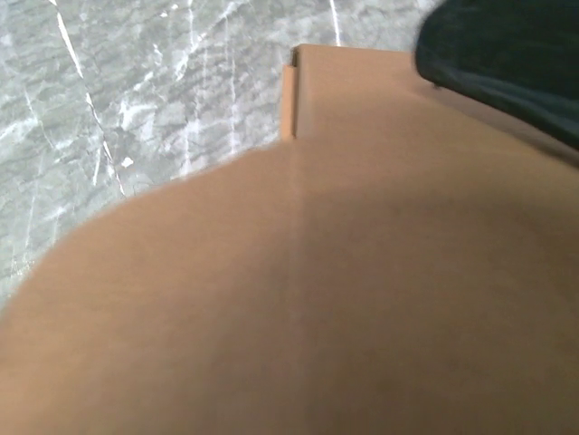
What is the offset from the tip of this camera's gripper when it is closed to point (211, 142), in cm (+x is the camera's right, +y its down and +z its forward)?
(-4.2, -6.6, 7.2)

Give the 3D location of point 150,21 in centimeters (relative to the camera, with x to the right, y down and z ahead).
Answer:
(-10.0, -14.3, 25.4)

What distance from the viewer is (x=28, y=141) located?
0.218m

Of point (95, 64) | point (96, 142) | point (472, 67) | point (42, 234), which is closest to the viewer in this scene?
point (472, 67)

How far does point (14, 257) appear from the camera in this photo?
194mm

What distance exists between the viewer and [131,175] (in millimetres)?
213

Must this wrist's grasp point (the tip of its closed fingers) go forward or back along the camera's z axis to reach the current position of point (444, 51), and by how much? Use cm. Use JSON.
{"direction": "back", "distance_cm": 7.5}

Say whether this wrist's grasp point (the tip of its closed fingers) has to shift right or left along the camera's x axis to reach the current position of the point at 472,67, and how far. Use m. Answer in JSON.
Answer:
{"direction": "right", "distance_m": 0.043}

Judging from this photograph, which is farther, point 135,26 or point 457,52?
point 135,26

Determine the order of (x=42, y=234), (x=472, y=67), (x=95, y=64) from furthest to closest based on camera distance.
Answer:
1. (x=95, y=64)
2. (x=42, y=234)
3. (x=472, y=67)

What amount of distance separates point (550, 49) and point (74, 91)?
0.851 ft

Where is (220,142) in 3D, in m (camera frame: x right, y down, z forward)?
(-0.043, -0.048, 0.222)

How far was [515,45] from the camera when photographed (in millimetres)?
63

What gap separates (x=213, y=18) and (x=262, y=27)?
37mm

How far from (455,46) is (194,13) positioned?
242 mm

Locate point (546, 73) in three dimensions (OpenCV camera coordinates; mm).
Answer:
(45, -25, 61)

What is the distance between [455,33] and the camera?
0.071m

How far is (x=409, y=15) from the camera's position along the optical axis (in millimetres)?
263

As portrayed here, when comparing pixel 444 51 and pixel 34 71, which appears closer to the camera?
pixel 444 51

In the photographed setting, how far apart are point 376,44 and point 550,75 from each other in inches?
8.56

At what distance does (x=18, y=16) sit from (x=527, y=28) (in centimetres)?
32.3

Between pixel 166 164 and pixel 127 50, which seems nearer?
pixel 166 164

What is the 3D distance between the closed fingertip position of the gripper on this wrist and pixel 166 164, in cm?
10.8

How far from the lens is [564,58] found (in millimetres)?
58

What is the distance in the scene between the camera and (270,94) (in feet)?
0.771

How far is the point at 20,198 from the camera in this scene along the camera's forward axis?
0.206m
